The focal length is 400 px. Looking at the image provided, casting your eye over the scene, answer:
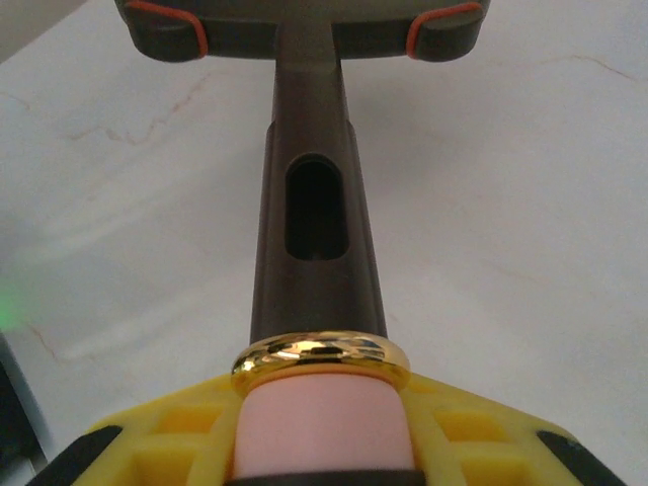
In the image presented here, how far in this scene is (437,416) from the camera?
0.069 m

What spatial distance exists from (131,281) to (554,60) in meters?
0.324

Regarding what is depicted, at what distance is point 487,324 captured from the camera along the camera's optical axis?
213mm

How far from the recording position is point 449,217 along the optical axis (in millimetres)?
240

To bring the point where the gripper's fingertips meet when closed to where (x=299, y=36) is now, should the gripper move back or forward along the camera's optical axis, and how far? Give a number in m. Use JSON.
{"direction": "forward", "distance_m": 0.026}

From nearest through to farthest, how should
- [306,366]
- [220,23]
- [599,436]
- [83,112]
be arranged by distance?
1. [306,366]
2. [220,23]
3. [599,436]
4. [83,112]

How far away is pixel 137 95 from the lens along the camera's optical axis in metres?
0.331

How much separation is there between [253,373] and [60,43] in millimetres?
452

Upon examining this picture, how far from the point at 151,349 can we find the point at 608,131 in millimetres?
311

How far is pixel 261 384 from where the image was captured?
2.54 inches

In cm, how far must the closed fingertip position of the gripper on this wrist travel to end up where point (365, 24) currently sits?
11.0

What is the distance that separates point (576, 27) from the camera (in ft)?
0.914

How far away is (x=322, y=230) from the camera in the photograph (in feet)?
0.264

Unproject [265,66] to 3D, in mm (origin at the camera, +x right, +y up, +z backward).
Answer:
(-45, 141, -317)

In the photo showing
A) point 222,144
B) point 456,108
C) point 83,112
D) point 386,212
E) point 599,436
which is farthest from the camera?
point 83,112

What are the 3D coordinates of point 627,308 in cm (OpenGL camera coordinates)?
(15.8, -3.4, -20.3)

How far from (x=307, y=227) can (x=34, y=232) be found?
0.300 metres

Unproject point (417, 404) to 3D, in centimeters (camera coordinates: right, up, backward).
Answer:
(1.7, -2.9, -7.1)

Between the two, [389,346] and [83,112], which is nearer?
[389,346]

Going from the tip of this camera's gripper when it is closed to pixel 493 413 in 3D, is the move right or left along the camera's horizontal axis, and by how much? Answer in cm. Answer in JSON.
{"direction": "right", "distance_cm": 2.9}

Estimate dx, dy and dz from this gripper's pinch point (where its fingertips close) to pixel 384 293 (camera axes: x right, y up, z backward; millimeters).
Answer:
(34, 5, -135)

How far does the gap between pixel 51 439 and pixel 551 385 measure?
10.97 inches

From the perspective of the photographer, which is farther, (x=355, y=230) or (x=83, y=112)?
(x=83, y=112)

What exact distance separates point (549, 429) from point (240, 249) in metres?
0.214

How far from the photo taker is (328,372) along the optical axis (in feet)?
0.204

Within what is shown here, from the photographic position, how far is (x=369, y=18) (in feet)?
0.419
